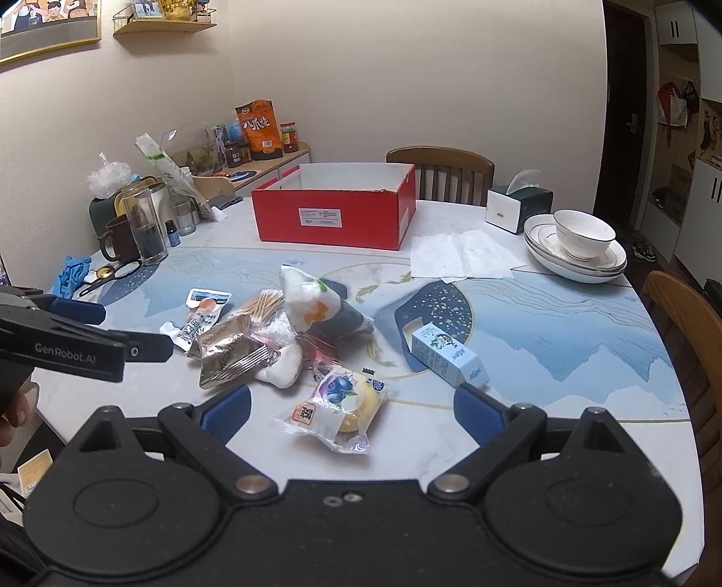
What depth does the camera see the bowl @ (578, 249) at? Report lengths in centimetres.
Around 43.8 cm.
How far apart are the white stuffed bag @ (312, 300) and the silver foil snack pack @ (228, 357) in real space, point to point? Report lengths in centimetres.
Around 11.3 cm.
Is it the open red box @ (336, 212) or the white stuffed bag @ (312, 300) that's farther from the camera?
The open red box.
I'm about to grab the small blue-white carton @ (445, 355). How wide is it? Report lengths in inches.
Around 1.6 in.
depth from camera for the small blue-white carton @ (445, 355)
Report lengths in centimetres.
Around 32.6 cm.
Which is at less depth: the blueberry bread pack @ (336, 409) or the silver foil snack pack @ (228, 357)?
The blueberry bread pack.
